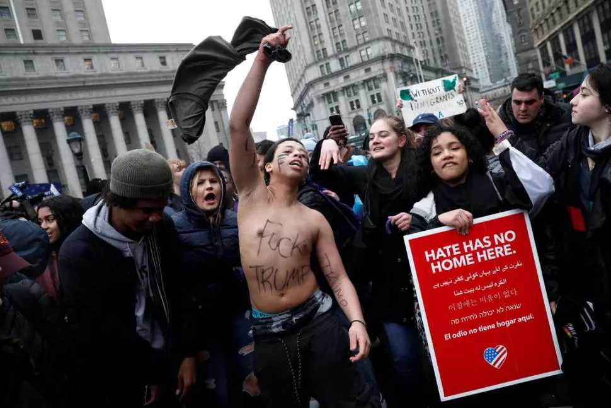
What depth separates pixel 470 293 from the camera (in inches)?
120

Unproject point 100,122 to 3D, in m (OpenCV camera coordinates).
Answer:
(-28.08, -11.22, 57.22)

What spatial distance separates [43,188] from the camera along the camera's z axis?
840 cm

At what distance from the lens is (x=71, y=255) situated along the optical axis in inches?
104

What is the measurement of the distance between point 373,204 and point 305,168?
757 mm

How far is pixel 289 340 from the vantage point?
263cm

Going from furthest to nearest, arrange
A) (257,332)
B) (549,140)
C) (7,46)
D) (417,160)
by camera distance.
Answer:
(7,46) > (549,140) > (417,160) > (257,332)

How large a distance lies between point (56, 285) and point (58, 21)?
7083 cm

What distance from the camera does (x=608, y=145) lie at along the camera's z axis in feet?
9.03

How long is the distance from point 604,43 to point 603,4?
3954 mm

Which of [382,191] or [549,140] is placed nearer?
[382,191]

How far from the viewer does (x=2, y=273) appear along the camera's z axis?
2.33m

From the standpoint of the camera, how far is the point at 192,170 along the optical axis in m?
3.52

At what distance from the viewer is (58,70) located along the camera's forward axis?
52.5 m

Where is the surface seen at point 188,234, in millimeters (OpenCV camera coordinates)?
(-948, 245, 3389)

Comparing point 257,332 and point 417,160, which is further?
point 417,160

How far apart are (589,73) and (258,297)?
2.79 meters

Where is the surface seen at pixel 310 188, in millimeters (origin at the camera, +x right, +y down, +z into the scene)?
(49, -138, 3801)

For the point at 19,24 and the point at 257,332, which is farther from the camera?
the point at 19,24

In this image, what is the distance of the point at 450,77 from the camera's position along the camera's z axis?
6836 mm

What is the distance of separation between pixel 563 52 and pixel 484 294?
205 ft

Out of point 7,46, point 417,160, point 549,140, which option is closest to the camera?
point 417,160

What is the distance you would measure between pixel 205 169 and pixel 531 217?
2.62m
